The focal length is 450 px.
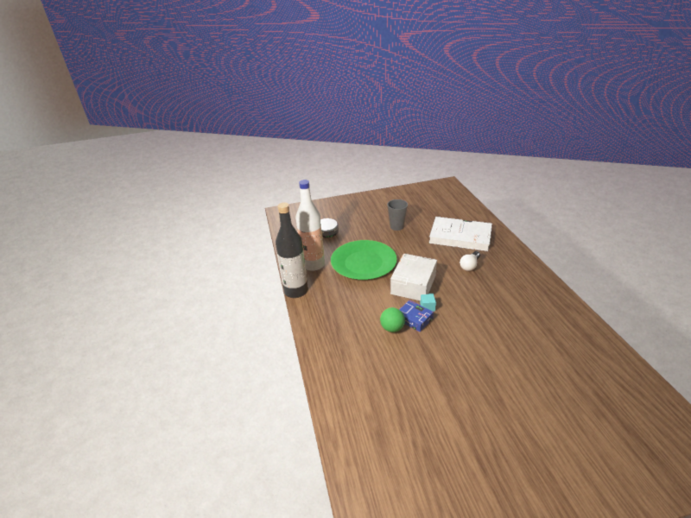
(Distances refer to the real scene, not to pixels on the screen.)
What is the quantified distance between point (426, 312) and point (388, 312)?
118mm

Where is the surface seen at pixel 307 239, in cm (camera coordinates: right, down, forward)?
(-11.7, -6.0, 139.9)

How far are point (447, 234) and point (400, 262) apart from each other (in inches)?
10.69

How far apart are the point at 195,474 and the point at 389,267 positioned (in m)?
1.264

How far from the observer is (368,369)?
1.132 metres

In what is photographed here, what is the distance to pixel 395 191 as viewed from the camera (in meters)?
1.878

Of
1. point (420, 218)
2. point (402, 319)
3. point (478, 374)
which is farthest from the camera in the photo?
point (420, 218)

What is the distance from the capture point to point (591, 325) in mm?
1213

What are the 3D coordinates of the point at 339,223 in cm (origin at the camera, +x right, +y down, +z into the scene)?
(-2.4, -13.5, 169.8)

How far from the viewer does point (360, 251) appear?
1.536 meters

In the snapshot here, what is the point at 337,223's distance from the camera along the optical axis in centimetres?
163.5

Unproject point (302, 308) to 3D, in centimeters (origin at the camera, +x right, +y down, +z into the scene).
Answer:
(-12.6, 14.6, 132.7)

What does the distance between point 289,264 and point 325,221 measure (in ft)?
1.305

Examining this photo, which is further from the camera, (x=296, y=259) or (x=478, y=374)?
(x=296, y=259)

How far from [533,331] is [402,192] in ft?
2.799

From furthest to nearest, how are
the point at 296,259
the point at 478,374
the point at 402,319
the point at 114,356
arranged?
the point at 114,356
the point at 296,259
the point at 402,319
the point at 478,374

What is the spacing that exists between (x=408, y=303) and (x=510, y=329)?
284 millimetres

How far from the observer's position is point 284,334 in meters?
2.539

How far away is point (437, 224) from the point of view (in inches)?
63.35

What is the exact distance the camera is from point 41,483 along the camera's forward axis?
190.7 centimetres

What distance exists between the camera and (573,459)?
0.920m
